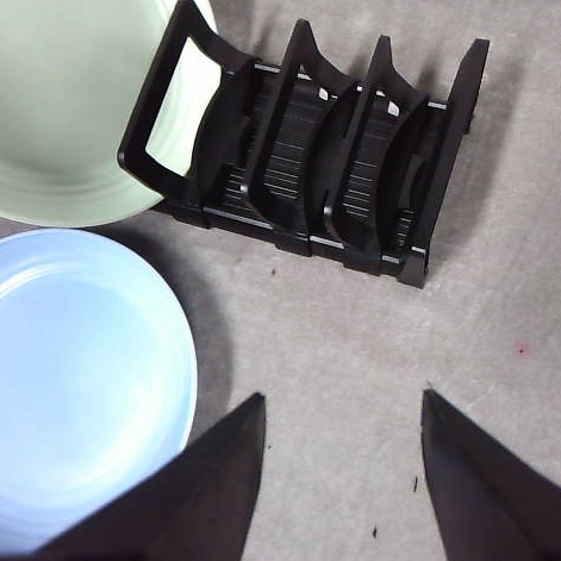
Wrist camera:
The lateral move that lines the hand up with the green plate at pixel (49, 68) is 17.1 centimeters left.
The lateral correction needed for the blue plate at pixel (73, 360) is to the left.
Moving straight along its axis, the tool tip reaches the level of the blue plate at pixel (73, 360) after 19.5 centimeters.
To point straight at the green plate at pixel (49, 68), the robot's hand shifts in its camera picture up.
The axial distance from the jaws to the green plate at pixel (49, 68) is 23.6 centimeters.
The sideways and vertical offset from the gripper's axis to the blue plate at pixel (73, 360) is 16.9 centimeters left and 9.8 centimeters down.
